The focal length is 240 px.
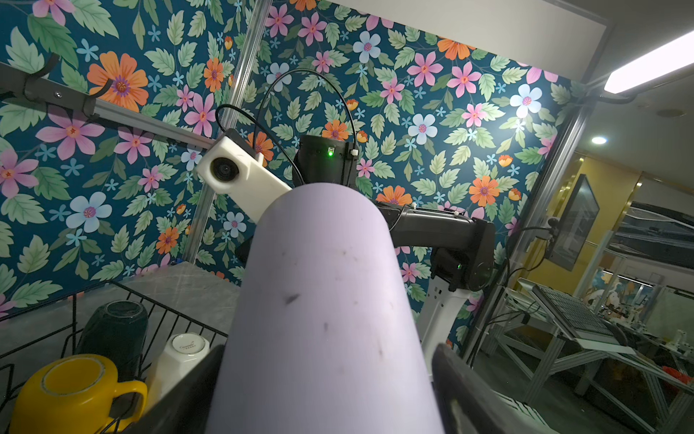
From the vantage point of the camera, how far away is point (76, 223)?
510 mm

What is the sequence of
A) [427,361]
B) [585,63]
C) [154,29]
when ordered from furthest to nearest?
[585,63], [154,29], [427,361]

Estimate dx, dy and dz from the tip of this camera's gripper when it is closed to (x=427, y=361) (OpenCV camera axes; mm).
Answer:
(175, 204, 365)

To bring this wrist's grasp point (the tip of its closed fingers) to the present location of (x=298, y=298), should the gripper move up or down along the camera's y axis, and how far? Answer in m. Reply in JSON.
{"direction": "up", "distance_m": 0.027}

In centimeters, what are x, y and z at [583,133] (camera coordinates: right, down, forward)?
(73.5, -23.6, 71.5)

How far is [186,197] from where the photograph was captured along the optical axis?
80.1 centimetres

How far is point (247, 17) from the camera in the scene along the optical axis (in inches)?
30.31

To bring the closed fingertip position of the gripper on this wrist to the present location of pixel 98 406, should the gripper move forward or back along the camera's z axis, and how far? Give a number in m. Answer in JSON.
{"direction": "forward", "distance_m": 0.183}

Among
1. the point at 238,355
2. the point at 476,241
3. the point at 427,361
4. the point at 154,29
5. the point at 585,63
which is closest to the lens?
the point at 238,355

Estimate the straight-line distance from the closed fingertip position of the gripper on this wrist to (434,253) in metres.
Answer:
0.430

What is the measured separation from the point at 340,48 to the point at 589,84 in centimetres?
74.5

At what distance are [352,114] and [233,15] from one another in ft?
1.434

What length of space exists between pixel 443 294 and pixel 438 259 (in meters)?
0.061

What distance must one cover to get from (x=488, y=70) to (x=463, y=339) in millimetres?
825

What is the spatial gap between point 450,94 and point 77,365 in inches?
38.71

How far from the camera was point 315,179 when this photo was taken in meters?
0.287

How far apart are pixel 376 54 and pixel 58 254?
0.947 metres

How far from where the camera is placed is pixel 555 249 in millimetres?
629

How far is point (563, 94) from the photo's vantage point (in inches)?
28.67

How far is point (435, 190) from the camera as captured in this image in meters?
0.797

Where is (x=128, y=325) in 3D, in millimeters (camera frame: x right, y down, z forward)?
(-311, 150, 363)

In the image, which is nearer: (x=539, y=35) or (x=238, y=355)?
(x=238, y=355)

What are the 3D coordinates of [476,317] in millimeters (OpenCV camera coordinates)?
(471, 310, 807)

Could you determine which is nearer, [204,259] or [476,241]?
[476,241]

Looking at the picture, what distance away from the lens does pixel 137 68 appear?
0.511 m

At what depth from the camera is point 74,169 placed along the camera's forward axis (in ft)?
1.552

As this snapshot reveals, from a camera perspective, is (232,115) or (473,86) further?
(232,115)
